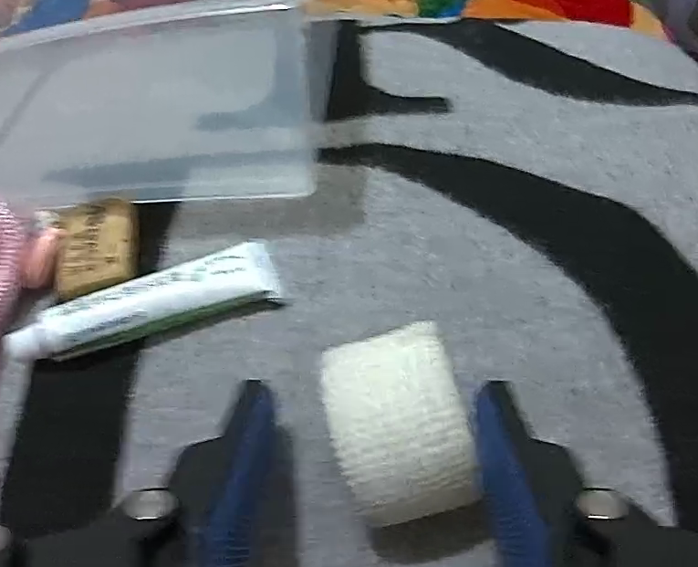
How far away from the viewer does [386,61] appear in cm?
24.4

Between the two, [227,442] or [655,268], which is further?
[655,268]

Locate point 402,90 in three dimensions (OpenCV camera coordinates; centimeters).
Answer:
(2.2, -8.1, 22.6)

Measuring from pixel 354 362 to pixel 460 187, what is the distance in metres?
0.095

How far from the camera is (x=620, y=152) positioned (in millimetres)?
186

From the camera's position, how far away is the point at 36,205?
19.3cm

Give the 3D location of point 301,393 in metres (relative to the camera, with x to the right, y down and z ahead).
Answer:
(-0.012, 0.027, 0.139)

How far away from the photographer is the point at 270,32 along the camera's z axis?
14.0 cm

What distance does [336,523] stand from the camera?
0.383ft

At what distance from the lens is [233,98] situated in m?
0.157

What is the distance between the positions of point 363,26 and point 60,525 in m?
0.259

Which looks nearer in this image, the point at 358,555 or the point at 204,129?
the point at 358,555

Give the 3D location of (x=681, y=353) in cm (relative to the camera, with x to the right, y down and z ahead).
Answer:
(8.9, 2.0, 13.2)

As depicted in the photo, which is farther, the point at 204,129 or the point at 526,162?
the point at 526,162

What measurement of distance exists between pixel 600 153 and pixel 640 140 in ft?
0.068

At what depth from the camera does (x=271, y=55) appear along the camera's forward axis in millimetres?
146

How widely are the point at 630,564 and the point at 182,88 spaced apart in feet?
0.517

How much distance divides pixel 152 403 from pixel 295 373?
1.54 inches

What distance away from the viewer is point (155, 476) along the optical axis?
0.416 feet

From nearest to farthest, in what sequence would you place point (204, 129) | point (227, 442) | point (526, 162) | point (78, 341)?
point (227, 442), point (78, 341), point (204, 129), point (526, 162)

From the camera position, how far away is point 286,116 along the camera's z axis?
0.162 m

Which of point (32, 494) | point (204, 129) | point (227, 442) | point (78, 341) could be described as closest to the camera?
point (227, 442)

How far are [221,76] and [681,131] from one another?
17.4 centimetres
